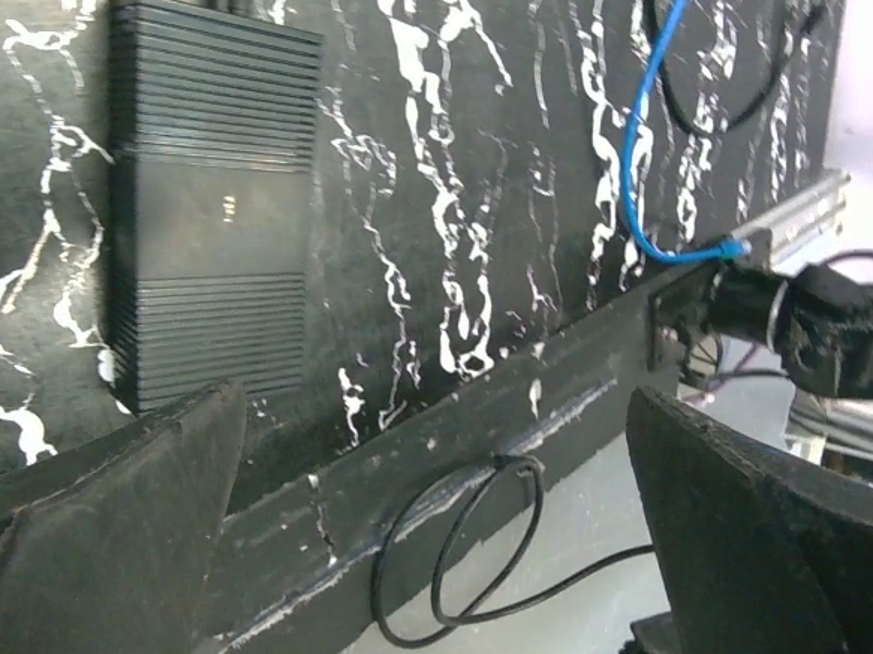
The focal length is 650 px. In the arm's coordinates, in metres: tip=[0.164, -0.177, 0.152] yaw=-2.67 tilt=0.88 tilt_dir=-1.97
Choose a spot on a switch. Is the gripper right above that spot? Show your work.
Switch: at (213, 201)
Going straight down, the gripper lands at: (210, 282)
Error right in the image ~ 0.004 m
Error up in the image ~ 0.028 m
Image right, in the arm's axes = (cos(yaw), sin(yaw)) = (cos(-2.67), sin(-2.67)) = (-0.891, -0.454)
Image up, in the arm's axes = (-sin(yaw), cos(yaw)) = (0.454, -0.891)
Move = error right * image right + error up * image up = 0.004 * (-0.891, -0.454) + 0.028 * (0.454, -0.891) = (0.009, -0.027) m
Goal = tip + move = (0.164, -0.177) + (0.009, -0.027) = (0.173, -0.204) m
Length of the move = sqrt(0.009**2 + (-0.027)**2) = 0.028 m
Lined up (within 0.02 m)? 0.028 >= 0.02, so no
